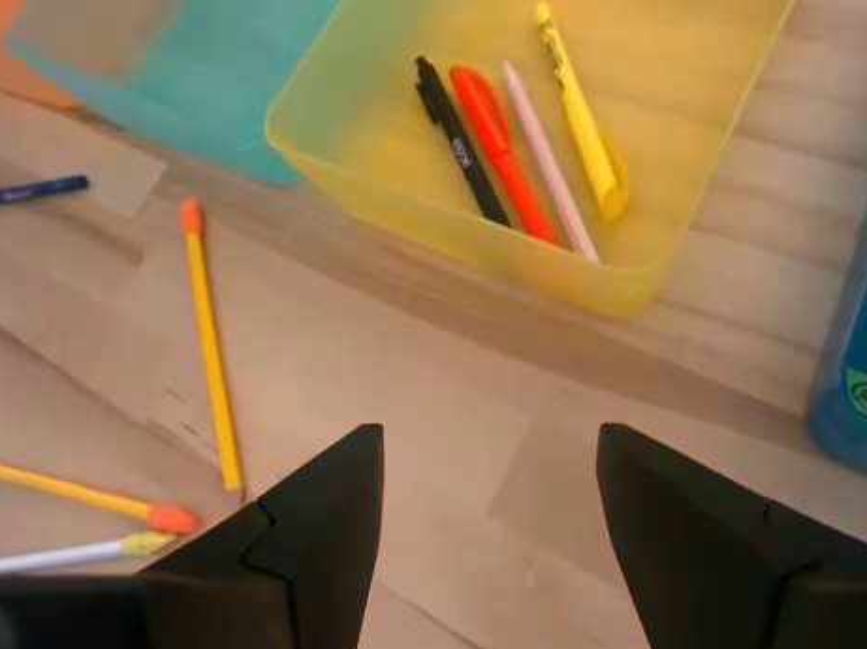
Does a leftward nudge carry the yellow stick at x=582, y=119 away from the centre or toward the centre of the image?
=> toward the centre
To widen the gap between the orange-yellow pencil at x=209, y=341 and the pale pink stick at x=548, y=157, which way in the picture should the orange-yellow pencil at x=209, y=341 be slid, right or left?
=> left
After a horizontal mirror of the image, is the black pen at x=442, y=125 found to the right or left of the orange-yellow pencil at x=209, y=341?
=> left
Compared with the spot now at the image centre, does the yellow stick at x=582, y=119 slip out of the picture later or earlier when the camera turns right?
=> later
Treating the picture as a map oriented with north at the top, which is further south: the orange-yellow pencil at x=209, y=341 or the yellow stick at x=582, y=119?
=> the orange-yellow pencil
